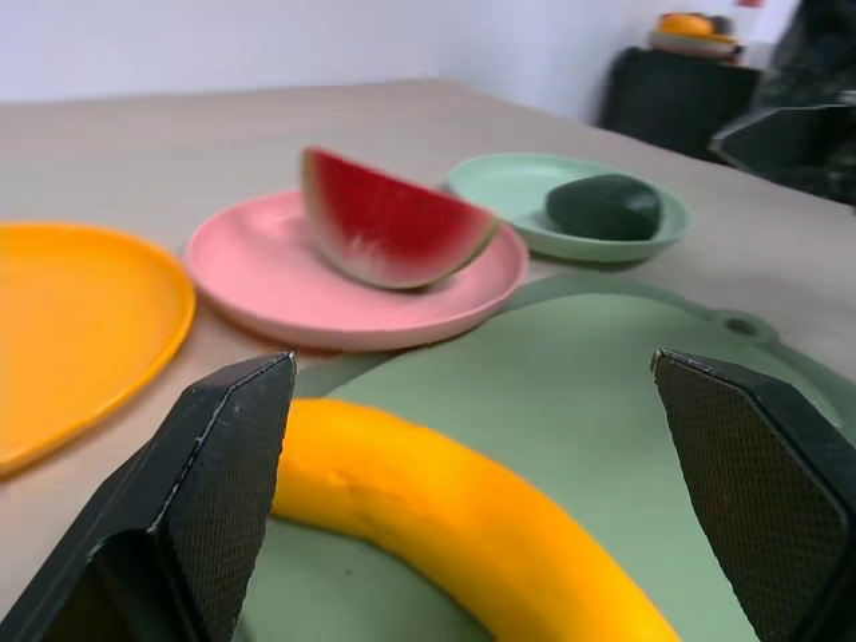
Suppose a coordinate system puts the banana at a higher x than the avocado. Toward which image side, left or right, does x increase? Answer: left
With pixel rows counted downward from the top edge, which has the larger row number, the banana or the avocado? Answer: the banana
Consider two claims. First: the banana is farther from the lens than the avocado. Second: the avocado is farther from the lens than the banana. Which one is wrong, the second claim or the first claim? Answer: the first claim
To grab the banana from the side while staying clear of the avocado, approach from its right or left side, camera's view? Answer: left
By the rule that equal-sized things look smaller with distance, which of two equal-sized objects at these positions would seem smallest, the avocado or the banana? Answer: the avocado
